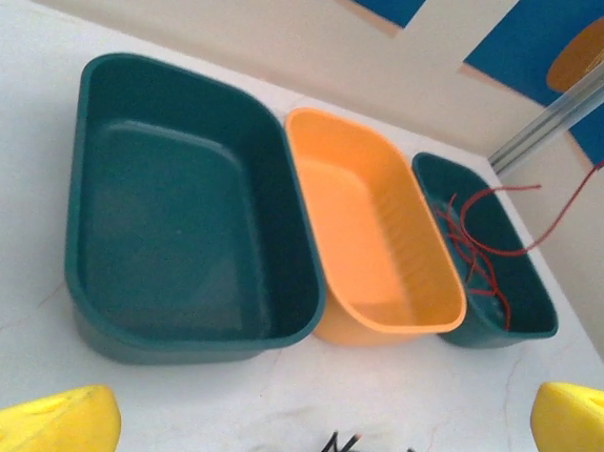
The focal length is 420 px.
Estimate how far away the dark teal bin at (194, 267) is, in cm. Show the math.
Real span ≈ 16.3 cm
Opposite edges: (69, 208), (304, 208)
Apparent span = 304 - 69 = 235 px
Distance from the camera = focal length × real span / apparent span = 420 × 16.3 / 235 = 29.1 cm
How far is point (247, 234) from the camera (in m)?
0.368
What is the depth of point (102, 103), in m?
0.322
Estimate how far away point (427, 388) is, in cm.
39.4
